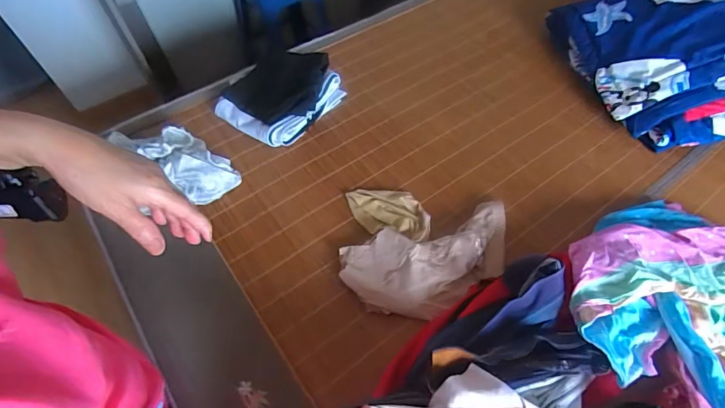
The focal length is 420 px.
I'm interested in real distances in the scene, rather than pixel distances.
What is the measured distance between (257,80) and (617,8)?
943 mm

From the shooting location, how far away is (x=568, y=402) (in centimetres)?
57.5

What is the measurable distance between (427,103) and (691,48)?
617 millimetres

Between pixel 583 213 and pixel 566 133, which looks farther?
pixel 566 133

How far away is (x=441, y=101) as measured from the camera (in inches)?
42.54

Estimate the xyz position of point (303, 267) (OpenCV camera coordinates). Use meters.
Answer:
(-0.112, 0.123, 0.809)

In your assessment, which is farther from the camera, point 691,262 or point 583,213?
point 583,213

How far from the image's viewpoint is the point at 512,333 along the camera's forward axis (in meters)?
0.645

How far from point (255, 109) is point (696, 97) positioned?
3.366 ft

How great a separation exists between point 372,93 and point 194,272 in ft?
2.004

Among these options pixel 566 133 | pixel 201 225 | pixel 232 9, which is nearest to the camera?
pixel 201 225

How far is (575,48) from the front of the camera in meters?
1.065

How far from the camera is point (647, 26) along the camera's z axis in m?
0.978

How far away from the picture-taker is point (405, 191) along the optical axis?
0.904m

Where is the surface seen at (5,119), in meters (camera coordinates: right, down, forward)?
(-0.261, -0.061, 0.326)

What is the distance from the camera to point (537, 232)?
825mm

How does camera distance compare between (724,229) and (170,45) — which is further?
(170,45)

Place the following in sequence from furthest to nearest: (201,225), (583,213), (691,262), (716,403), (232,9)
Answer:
(232,9) → (583,213) → (691,262) → (716,403) → (201,225)

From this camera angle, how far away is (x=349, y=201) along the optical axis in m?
0.887

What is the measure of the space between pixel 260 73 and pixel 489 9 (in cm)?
73.2

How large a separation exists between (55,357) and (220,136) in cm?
81.8

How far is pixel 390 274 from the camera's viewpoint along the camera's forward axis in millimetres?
754

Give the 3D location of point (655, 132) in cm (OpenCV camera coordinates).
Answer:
(66.2, -16.1, 90.2)
